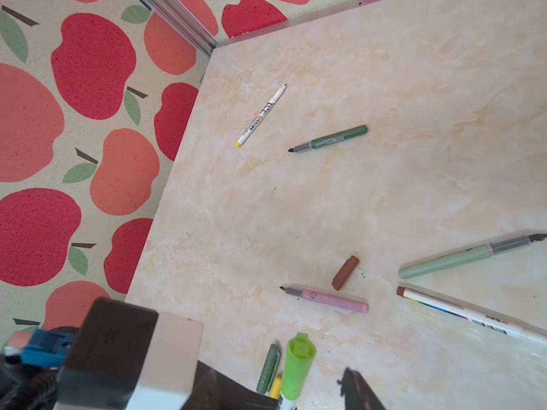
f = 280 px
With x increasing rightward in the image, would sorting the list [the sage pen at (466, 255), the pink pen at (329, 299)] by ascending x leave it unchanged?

no

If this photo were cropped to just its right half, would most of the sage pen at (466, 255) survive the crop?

yes

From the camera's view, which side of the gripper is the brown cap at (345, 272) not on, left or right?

left

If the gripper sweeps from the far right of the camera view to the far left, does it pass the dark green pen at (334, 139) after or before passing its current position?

before

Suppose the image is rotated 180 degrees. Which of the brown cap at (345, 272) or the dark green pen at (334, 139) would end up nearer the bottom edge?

the dark green pen

